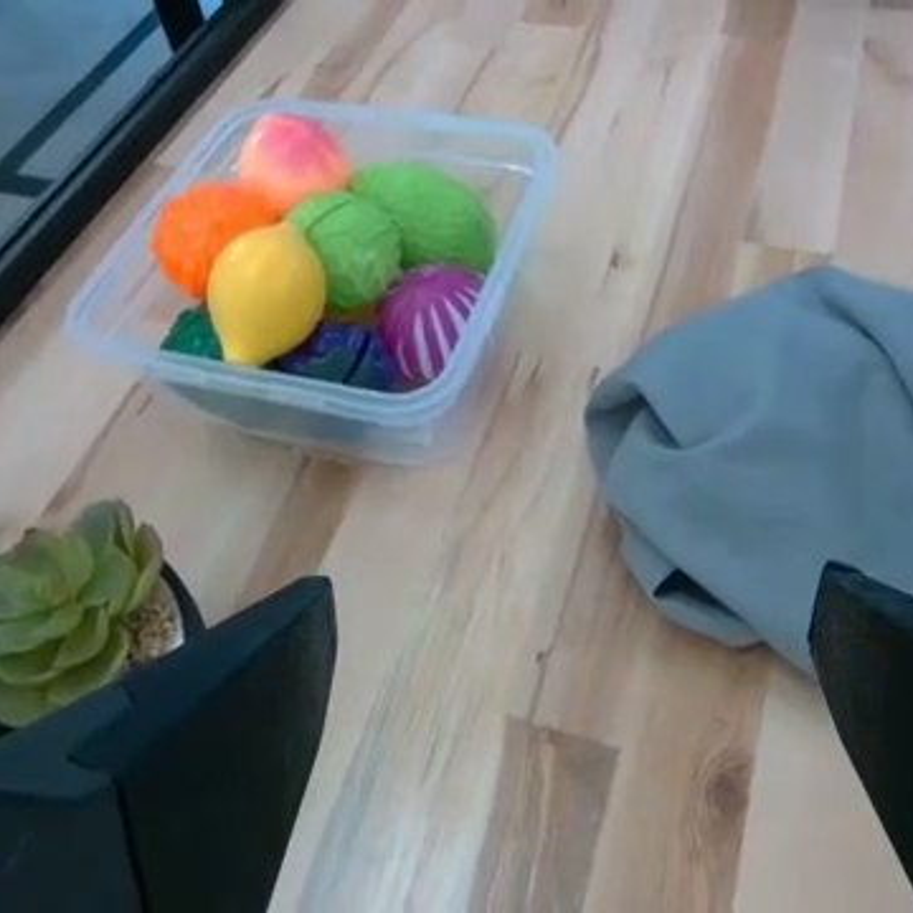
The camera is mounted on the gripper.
Q1. To tow the yellow lemon toward the nearer side edge of the picture, do you pull it left?
a: yes b: no
A1. a

Q2. If the grey cloth at <881, 429> is the target, which direction of camera turn would correct the aim, left or right?
a: right b: left
A2. a

Q3. Which answer, right or left, is the mistaken side of the gripper where the yellow lemon sits in the camera view?
a: right b: left
A3. a

